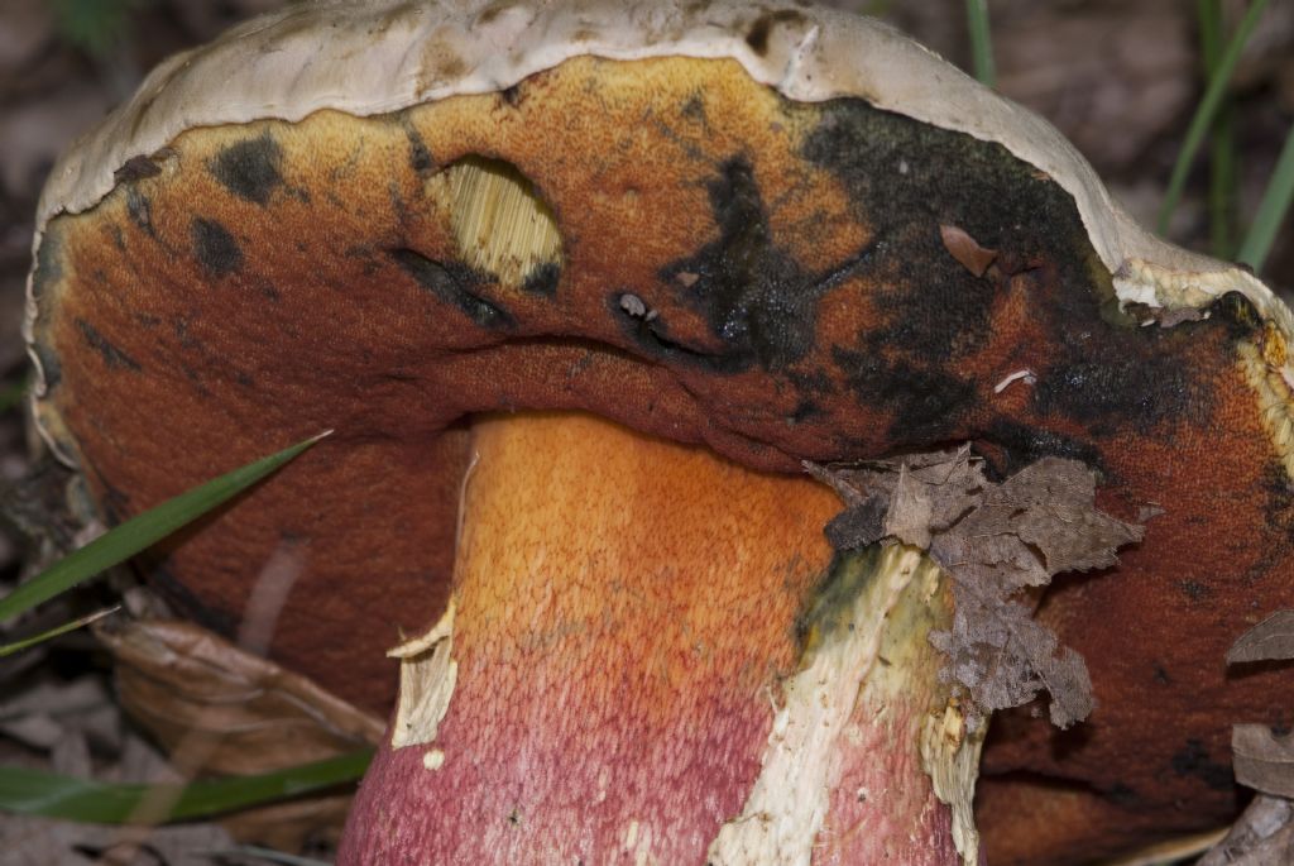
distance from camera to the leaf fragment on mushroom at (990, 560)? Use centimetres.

19.6 cm

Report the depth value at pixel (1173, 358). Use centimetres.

17.3 cm

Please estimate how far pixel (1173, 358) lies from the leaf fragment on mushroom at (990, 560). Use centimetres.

3.1 cm

